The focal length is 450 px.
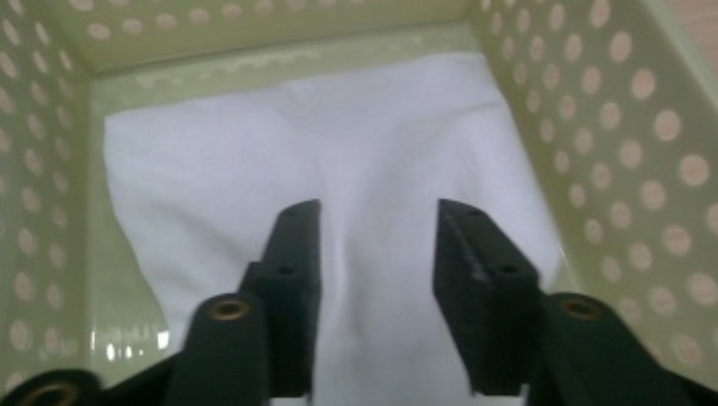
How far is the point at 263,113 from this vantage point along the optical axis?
0.586 feet

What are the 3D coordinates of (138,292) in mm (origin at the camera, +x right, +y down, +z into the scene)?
(-86, 35, 169)

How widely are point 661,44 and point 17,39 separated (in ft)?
0.692

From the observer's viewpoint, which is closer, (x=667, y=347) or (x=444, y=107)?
(x=667, y=347)

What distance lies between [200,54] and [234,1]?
0.034 metres

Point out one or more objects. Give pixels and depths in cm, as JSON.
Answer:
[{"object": "cloth", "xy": [364, 117], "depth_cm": 18.8}, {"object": "basket walls", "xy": [620, 148], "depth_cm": 15.1}]

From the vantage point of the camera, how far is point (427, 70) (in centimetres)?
19.8

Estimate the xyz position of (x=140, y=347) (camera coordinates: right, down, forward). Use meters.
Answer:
(-0.082, 0.054, 0.161)

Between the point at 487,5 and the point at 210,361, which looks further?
the point at 487,5

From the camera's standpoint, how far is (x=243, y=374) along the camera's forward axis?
0.056 m

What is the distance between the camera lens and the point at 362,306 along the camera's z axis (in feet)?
0.516

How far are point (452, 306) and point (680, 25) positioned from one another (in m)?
0.108

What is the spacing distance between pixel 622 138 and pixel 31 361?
199 millimetres

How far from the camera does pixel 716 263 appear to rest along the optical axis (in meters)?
0.125

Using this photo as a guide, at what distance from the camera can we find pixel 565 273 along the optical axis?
7.14 inches

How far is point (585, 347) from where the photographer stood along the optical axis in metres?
0.064

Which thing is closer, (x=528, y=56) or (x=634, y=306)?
(x=634, y=306)

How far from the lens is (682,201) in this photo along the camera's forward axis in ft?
0.434
